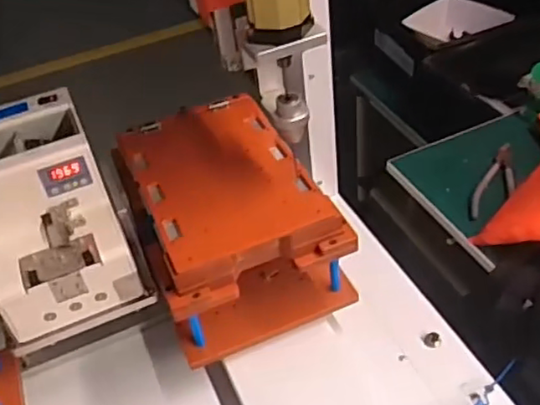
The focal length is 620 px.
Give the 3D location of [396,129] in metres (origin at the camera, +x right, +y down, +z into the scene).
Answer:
(0.311, -0.180, 1.535)

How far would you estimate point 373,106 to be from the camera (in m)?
1.55

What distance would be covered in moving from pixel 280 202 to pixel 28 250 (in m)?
0.25

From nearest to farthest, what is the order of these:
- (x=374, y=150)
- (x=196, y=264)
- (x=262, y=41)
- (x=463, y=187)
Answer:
(x=262, y=41) → (x=196, y=264) → (x=463, y=187) → (x=374, y=150)

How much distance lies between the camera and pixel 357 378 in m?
0.64

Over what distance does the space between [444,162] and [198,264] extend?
418 mm

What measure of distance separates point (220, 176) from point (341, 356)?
22.8 cm

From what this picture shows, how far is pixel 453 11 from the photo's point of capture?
5.248 feet

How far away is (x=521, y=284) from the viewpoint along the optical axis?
69.2cm

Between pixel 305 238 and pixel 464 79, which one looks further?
pixel 464 79

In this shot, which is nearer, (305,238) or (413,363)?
(305,238)

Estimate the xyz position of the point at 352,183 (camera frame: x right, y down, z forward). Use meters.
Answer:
(0.233, -0.053, 1.757)

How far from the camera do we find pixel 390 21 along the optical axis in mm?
1457

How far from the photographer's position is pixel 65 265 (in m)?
0.58

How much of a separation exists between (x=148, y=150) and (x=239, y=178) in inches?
4.37

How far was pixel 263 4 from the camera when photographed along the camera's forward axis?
0.49m

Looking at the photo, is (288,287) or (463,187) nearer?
(288,287)

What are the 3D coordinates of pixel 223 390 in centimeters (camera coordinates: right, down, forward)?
(-4.7, 19.4, 64.4)

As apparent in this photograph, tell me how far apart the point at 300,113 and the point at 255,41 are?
3.51 inches

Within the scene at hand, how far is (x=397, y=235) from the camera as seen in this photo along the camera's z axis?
1625mm

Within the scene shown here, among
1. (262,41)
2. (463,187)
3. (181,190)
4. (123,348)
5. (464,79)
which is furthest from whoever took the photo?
(464,79)

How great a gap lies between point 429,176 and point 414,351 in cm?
25.7

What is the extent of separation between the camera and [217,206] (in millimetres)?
615
